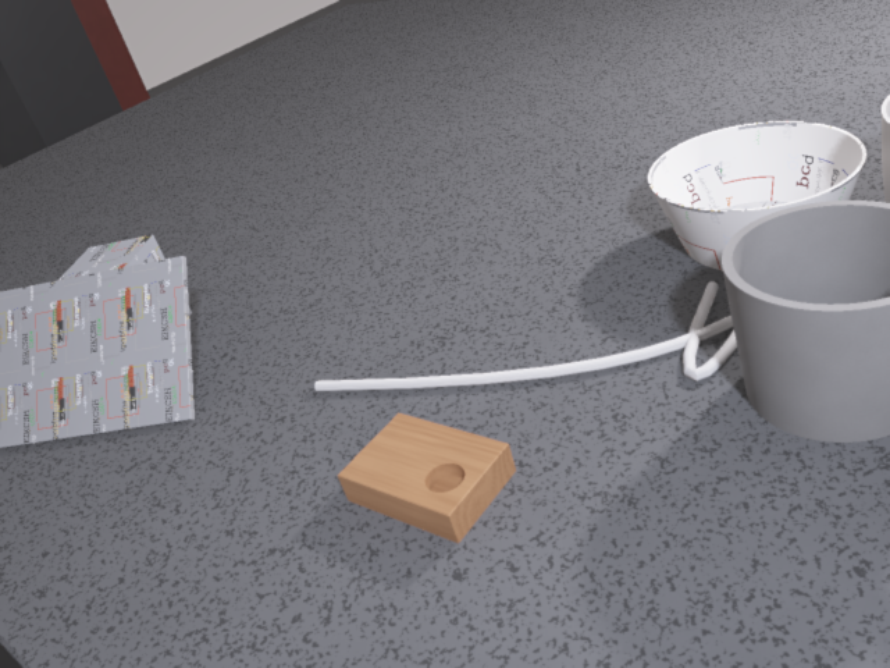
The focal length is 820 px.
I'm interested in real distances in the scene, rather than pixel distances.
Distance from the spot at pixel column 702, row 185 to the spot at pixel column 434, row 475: 28.3 centimetres
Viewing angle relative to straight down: 58 deg
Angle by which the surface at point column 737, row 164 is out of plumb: 19 deg
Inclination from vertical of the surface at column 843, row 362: 5 deg
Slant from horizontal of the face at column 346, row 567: 0 deg
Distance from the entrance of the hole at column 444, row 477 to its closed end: 0.8 centimetres
